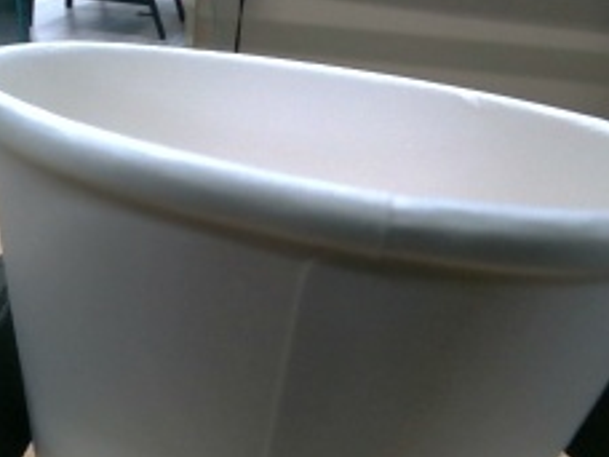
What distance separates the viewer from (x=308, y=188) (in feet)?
0.128

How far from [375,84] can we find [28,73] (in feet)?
0.187

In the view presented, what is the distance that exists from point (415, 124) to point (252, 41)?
1.490 metres

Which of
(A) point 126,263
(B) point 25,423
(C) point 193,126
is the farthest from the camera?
(C) point 193,126

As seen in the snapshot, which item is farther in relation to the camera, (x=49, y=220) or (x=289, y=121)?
(x=289, y=121)

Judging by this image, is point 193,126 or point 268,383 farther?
point 193,126

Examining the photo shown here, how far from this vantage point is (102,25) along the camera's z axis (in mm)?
3244

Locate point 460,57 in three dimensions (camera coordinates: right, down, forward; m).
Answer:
(0.392, -0.435, 1.548)

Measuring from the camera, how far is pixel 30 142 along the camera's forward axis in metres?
0.044

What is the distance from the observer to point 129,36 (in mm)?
3115

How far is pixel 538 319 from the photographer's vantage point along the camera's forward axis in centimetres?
4.5

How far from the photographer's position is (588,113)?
64.13 inches

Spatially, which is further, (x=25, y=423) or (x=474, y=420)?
(x=25, y=423)

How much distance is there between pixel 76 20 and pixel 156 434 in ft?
12.207

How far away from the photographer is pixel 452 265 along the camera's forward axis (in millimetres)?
41

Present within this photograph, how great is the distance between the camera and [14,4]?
6.151 feet

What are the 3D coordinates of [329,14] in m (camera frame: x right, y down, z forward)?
(0.059, -0.535, 1.487)

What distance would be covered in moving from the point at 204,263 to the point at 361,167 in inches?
2.71

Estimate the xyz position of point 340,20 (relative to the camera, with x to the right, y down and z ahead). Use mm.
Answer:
(86, -523, 1493)

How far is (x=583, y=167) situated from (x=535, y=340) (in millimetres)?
48

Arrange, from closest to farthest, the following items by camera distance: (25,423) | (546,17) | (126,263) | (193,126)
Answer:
(126,263) → (25,423) → (193,126) → (546,17)

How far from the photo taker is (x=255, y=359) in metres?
0.045

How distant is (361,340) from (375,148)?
0.219 feet
